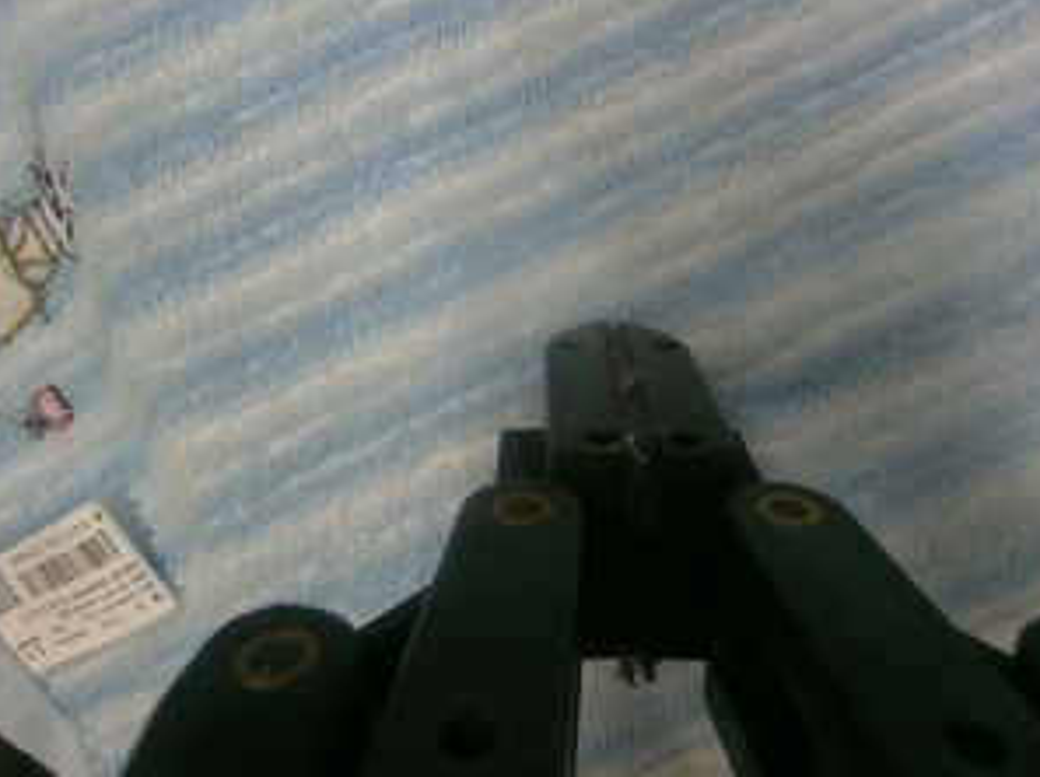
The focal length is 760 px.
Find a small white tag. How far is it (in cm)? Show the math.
Position in the image: (68, 593)
Edges: (35, 537), (98, 647)
Span in the image = sqrt((98 - 35)^2 + (647 - 537)^2) = 127 px
Physical span: about 2.4 cm
Depth = focal length * physical span / span in the image = 760 * 2.4 / 127 = 14.4 cm
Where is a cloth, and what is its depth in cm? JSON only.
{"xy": [877, 159], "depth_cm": 12.9}
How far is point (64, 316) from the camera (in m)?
0.14
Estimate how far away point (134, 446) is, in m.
0.14
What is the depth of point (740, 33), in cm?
12.8
